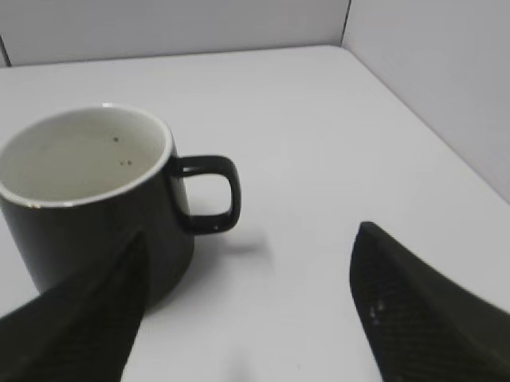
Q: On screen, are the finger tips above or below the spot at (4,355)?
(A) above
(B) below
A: A
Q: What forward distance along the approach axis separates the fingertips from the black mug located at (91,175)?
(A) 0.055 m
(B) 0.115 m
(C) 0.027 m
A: B
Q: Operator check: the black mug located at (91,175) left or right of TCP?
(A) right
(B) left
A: B
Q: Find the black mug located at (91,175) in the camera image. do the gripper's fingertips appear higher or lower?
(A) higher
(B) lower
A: B
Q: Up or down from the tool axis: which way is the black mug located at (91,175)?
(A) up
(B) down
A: B
